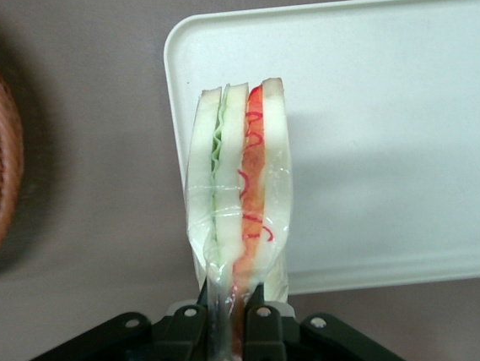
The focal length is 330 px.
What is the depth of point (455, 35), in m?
0.28
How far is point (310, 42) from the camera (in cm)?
28.4
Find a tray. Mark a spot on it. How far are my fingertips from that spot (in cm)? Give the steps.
Where the fingertips would meet: at (236, 286), depth ≈ 16.3 cm
Tray: at (407, 86), depth ≈ 29.4 cm
Forward = object depth − fingertip depth = 29.4 − 16.3 = 13.1 cm
Right of the fingertips ≈ 14.5 cm
Down from the fingertips ≈ -13.8 cm
Straight-line distance = √(forward² + right² + down²) = √(13.1² + 14.5² + (-13.8)²) = 23.9 cm
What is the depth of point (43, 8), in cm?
27.6
